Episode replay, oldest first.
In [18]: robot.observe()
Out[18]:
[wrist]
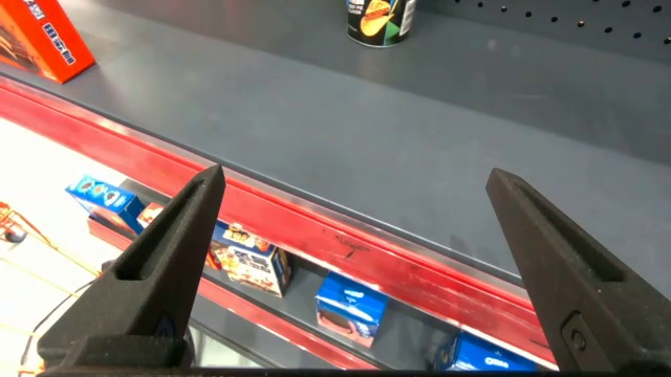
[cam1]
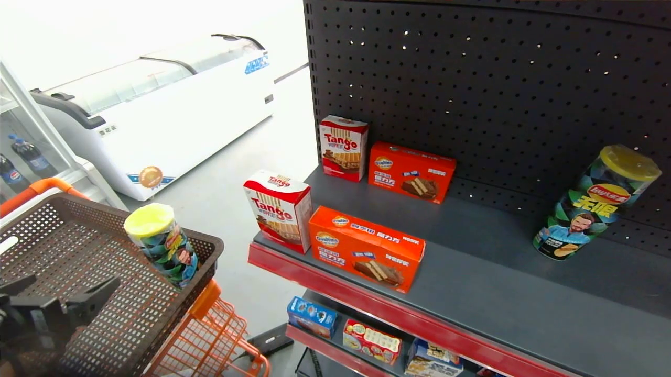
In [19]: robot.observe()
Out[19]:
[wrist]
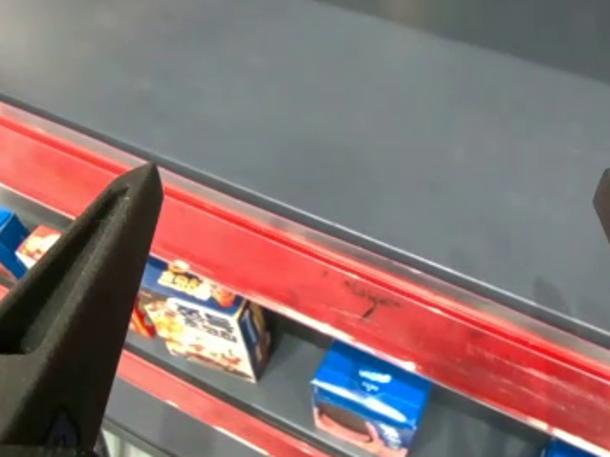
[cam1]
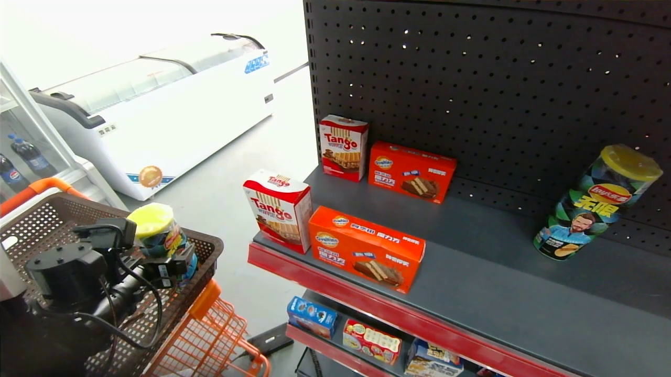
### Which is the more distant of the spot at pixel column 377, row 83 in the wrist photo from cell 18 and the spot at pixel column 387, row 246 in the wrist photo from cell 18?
The farther one is the spot at pixel column 377, row 83 in the wrist photo from cell 18.

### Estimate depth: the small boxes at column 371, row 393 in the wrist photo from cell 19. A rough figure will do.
About 44cm from the camera.

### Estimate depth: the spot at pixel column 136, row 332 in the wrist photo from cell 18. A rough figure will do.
Its depth is about 7cm.

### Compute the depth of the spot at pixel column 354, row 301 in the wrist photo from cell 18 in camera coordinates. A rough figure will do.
Roughly 44cm from the viewpoint.

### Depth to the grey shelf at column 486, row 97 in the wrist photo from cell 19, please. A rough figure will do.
Somewhere near 31cm.

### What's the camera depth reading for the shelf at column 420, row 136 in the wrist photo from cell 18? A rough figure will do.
31cm or so.

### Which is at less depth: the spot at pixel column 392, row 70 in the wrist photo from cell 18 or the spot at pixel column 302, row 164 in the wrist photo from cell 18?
Closer: the spot at pixel column 302, row 164 in the wrist photo from cell 18

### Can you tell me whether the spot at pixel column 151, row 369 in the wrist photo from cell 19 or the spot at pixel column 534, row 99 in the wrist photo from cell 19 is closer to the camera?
Should be the spot at pixel column 534, row 99 in the wrist photo from cell 19.

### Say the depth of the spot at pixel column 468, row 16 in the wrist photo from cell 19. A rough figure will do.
It's 35cm away.

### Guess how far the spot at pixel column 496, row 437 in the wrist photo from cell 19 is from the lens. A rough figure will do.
That's 53cm.

